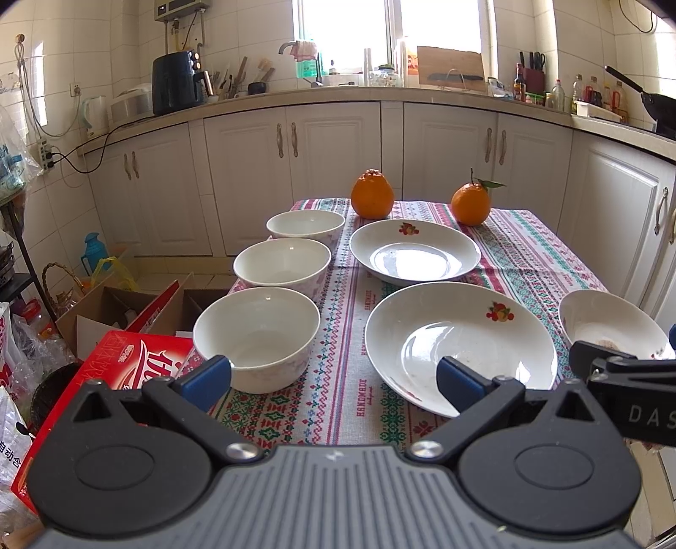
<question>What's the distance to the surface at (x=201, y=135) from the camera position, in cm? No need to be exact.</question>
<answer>approximately 118 centimeters</answer>
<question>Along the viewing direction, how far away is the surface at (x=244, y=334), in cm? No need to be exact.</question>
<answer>approximately 29 centimeters</answer>
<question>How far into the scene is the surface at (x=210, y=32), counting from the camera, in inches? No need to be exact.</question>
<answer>approximately 50 inches</answer>
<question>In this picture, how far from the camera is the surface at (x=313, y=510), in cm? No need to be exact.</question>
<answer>approximately 4 centimeters</answer>
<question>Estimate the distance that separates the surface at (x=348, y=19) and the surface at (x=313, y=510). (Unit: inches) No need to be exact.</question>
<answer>approximately 78 inches</answer>
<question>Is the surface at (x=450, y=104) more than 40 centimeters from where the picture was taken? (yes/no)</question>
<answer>yes</answer>
